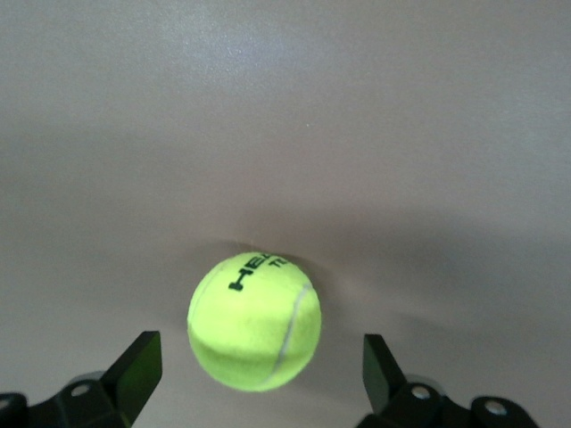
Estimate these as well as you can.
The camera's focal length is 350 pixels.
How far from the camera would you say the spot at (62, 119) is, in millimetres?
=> About 191 millimetres from the camera.
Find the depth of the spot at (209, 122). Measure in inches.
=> I'd say 7 inches.
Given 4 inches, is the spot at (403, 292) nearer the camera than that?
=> No
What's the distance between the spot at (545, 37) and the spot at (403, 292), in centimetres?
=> Roughly 14 centimetres in a straight line.
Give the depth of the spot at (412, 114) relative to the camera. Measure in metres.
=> I'd say 0.18 metres.
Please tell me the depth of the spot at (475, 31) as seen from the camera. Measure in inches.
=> Roughly 7 inches from the viewpoint.
